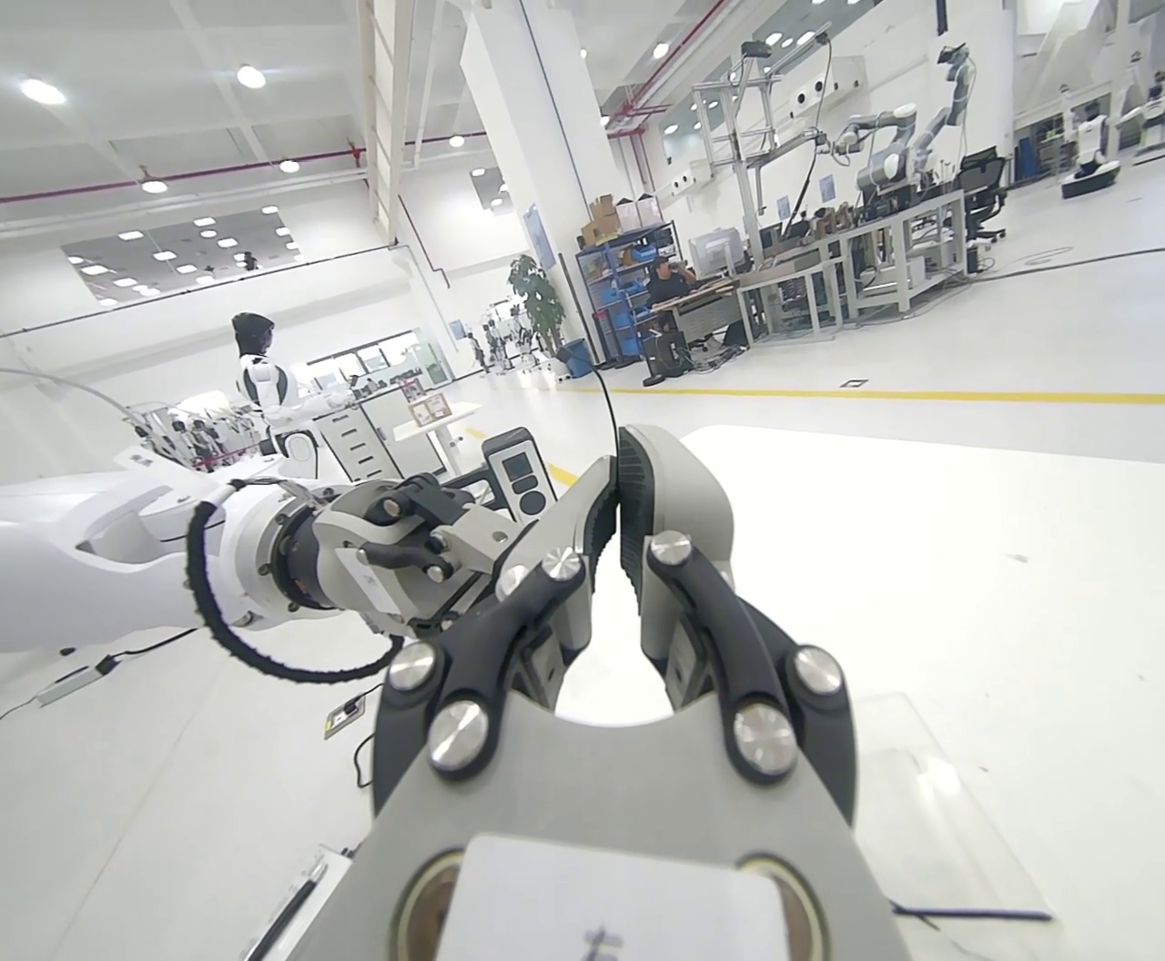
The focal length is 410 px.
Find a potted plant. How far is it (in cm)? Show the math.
Position in the image: (528, 278)
Edges: (517, 258), (562, 345)
Apparent size = √((562 - 517)² + (345 - 258)²) = 98 px
Real size ≈ 126.2 cm
Distance from the camera = focal length · real size / apparent size = 410 · 126.2 / 98 = 528.0 cm
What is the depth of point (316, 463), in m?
2.60
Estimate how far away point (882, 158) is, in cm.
316.2
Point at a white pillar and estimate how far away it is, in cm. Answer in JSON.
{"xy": [528, 78], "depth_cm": 400.2}
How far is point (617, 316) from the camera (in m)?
4.74
